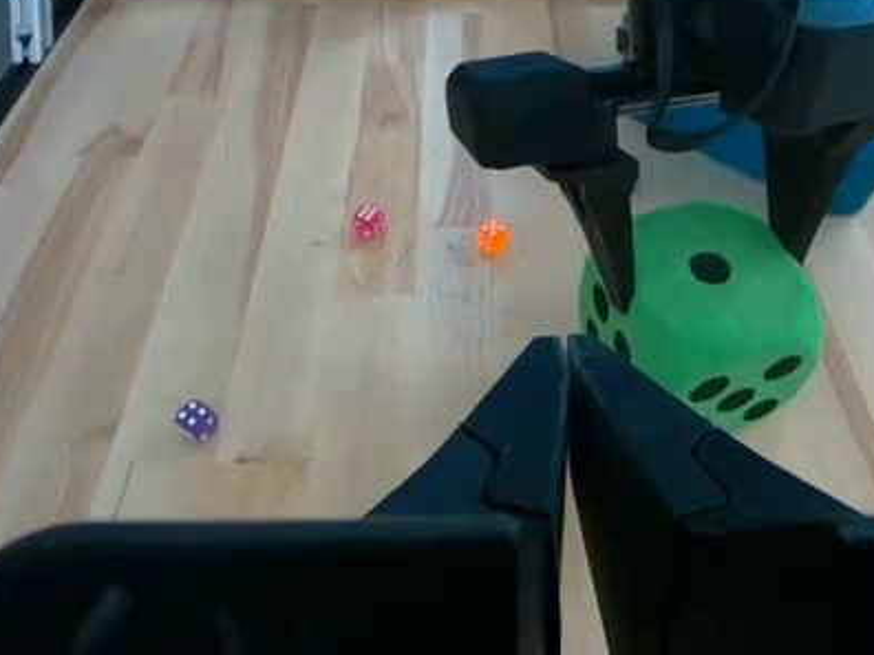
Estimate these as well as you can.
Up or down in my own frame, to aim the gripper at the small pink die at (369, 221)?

Go down.

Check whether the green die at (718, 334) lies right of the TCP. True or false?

True.

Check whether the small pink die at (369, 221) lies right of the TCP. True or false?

False.

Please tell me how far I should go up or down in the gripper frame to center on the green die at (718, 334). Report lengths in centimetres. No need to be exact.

Shift 7 cm down.

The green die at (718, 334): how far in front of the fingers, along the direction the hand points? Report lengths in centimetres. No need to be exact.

Approximately 15 cm.

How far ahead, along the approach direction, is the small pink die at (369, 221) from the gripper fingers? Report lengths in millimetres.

290 mm or so.

